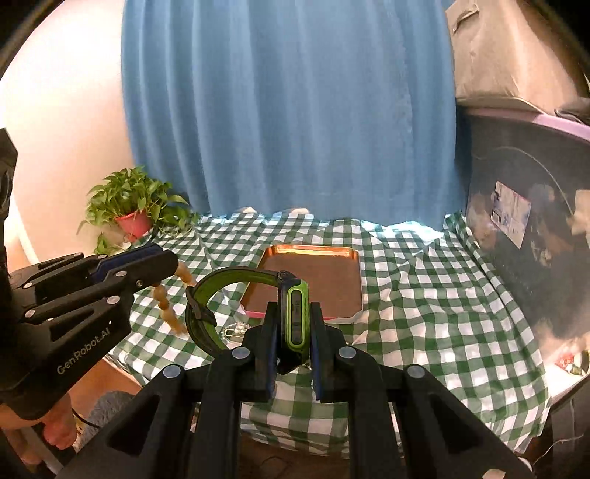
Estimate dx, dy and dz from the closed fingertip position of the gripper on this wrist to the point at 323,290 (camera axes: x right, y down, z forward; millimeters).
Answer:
(65, 52, 359)

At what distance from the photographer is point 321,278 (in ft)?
1.722

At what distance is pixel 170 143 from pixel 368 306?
2.860 feet

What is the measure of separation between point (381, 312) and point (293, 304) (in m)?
0.362

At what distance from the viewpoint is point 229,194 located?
2.665 ft

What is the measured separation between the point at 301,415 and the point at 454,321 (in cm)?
33.6

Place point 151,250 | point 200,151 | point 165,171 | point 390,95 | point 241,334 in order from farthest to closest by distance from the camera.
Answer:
point 165,171 → point 200,151 → point 390,95 → point 241,334 → point 151,250

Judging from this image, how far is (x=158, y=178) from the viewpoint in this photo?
777 millimetres

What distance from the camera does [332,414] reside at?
257 millimetres

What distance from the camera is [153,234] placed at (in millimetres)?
760

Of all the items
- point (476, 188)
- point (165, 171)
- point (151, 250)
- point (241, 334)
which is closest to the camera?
point (151, 250)

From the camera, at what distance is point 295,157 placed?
2.293 ft

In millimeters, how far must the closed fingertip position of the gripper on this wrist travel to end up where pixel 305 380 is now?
248

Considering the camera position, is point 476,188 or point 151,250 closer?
point 151,250

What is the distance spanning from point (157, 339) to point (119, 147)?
85.4 centimetres

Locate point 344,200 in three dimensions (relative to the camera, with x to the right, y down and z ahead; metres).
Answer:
(0.158, -0.154, 0.683)

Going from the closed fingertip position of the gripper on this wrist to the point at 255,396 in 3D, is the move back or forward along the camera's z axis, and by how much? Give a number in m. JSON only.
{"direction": "back", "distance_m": 0.066}

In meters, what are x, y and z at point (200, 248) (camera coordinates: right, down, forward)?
(-0.299, -0.007, 0.681)

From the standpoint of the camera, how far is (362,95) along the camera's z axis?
489mm

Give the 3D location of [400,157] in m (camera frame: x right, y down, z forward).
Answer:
(0.301, -0.263, 0.553)

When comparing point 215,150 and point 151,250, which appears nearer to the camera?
point 151,250

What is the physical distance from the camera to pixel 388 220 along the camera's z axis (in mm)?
666

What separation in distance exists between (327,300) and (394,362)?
0.635ft

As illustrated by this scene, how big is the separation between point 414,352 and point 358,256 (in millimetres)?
295

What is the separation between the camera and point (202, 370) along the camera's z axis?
7.1 cm

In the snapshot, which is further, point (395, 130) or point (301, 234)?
point (301, 234)

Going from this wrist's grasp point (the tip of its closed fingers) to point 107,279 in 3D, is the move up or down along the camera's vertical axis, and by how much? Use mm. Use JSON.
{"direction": "up", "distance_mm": 21}
